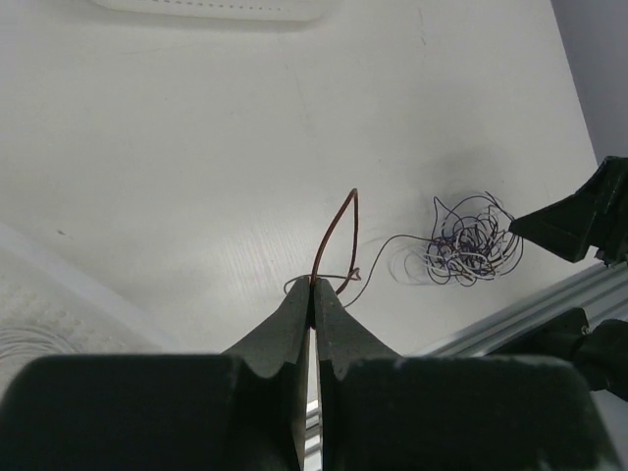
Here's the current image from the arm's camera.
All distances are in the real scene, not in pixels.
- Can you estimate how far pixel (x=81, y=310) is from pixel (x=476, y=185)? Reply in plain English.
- Pixel (x=476, y=185) and pixel (x=81, y=310) sit about 0.527 metres from each other.
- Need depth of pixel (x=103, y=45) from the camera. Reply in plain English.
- From the lens, pixel (x=103, y=45) is about 0.414 metres away.
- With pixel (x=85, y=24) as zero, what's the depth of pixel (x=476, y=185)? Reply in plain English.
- The front-to-back separation from pixel (x=85, y=24) back to pixel (x=476, y=185) is 0.145 metres.
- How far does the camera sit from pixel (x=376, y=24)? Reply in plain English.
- The depth of pixel (x=376, y=24) is 0.521 metres.
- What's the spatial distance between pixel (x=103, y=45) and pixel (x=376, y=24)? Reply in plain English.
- The distance separating pixel (x=103, y=45) and pixel (x=376, y=24) is roughly 0.345 metres.
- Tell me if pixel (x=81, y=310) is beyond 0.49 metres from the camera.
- No
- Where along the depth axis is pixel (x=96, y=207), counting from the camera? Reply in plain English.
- The camera sees pixel (x=96, y=207) at a depth of 0.403 metres.
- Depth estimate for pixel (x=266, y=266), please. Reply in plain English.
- Pixel (x=266, y=266) has a depth from the camera of 0.454 metres.
